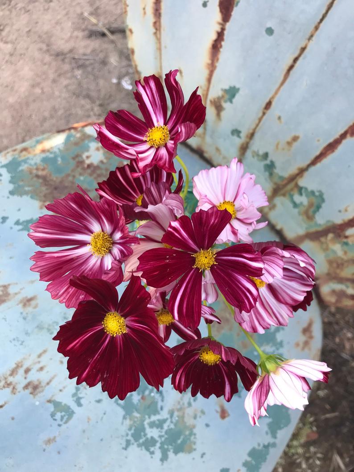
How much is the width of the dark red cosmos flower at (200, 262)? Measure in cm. 7.1cm.
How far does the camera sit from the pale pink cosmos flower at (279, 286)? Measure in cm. 38.9cm.
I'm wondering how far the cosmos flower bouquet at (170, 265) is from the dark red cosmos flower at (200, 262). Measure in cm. 1.9cm.
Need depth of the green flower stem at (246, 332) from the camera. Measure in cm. 38.5cm.
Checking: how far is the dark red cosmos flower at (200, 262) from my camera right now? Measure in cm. 35.5cm.
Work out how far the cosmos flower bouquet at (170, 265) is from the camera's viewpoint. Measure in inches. 13.7in.
